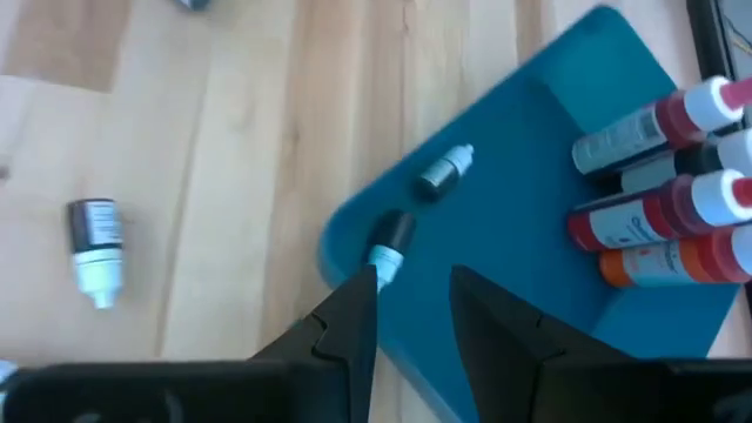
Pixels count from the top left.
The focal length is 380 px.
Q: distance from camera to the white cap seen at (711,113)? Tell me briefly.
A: I'd estimate 21.0 centimetres.
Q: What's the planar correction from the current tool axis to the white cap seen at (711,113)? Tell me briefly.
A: That's 17.5 centimetres to the right and 3.4 centimetres up.
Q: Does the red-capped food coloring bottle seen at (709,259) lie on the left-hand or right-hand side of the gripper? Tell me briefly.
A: Right, I think.
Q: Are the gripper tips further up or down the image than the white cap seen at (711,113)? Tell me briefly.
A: The gripper tips are further down in the image.
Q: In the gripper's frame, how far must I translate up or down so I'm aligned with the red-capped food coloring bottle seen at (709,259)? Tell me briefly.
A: Move the gripper 4.2 centimetres down.
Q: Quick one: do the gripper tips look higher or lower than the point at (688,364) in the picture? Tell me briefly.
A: The gripper tips are higher in the picture.
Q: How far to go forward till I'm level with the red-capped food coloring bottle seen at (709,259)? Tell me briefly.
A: Still 9.3 centimetres.
